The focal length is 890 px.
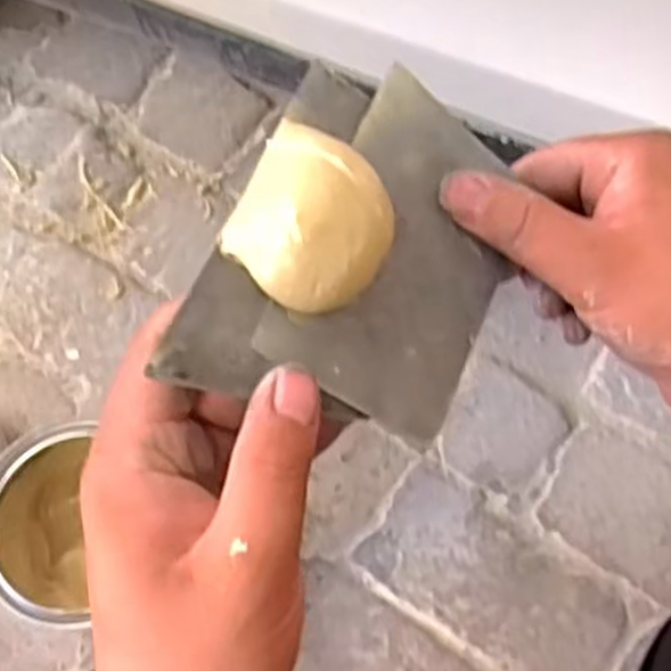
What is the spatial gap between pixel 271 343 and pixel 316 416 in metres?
0.029

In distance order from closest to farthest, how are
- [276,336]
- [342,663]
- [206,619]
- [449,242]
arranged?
[206,619] < [276,336] < [449,242] < [342,663]

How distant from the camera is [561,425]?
829 mm

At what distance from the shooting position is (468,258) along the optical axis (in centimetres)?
33.4

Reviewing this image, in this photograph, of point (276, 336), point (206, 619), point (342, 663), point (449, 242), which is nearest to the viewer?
point (206, 619)

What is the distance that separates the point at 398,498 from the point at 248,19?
436 millimetres

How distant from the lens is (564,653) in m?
0.771

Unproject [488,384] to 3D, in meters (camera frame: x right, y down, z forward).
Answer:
(0.147, 0.047, 0.848)

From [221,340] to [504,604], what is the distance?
58.7 cm

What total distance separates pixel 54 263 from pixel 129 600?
716mm

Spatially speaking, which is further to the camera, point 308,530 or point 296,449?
point 308,530

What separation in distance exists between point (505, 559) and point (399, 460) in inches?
5.19

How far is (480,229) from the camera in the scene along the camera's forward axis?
12.84 inches

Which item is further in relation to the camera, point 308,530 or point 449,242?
point 308,530

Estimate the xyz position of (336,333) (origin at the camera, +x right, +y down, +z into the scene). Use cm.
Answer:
(0.0, -0.1, 30.5)

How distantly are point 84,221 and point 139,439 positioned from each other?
2.326ft

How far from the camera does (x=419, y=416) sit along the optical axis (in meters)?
0.310

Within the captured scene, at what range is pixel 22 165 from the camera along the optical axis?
3.165ft

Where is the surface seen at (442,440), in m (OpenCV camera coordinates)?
(0.101, 0.099, 0.835)

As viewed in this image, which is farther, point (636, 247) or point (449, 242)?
point (449, 242)

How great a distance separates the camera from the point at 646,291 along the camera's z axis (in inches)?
11.54

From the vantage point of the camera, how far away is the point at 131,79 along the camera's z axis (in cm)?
99.7

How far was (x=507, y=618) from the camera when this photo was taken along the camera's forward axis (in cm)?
78.4
